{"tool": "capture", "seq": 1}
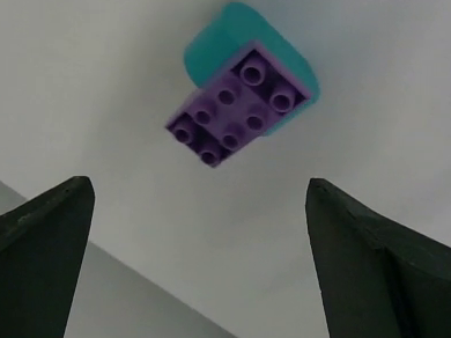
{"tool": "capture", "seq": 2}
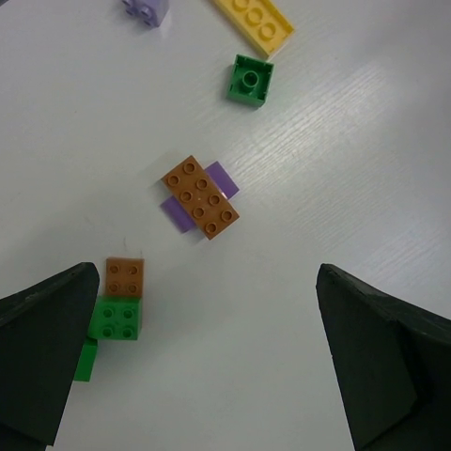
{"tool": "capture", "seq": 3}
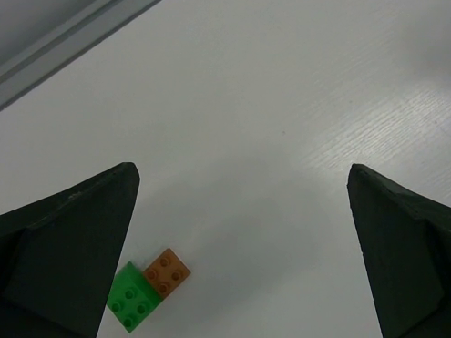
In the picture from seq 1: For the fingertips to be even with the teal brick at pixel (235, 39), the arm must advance 7.2 centimeters.
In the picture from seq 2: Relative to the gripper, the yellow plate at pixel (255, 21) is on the right.
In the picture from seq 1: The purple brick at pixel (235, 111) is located 5.1 centimeters from the end effector's fingertips.
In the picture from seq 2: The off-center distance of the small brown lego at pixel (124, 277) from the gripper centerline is 7.6 centimeters to the left.
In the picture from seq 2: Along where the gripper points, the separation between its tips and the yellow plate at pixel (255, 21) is 24.1 centimeters.
